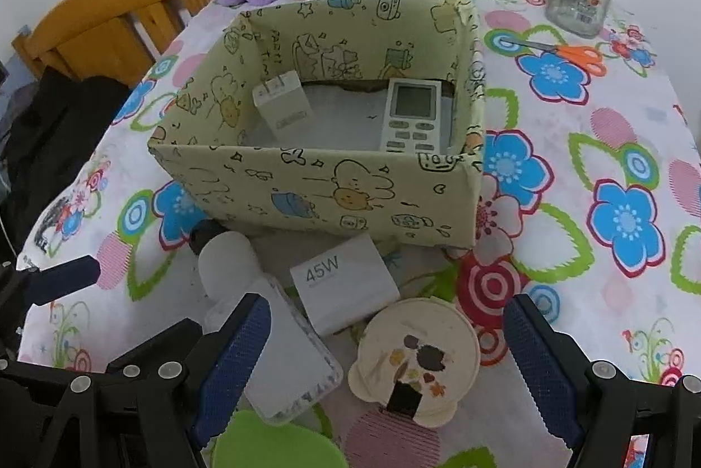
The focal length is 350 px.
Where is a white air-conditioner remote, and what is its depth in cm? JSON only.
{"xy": [411, 125], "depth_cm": 24.9}
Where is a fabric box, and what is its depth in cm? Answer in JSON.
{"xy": [421, 198], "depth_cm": 16.6}
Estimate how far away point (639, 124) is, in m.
0.272
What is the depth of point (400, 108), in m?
0.257
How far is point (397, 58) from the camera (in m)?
0.262
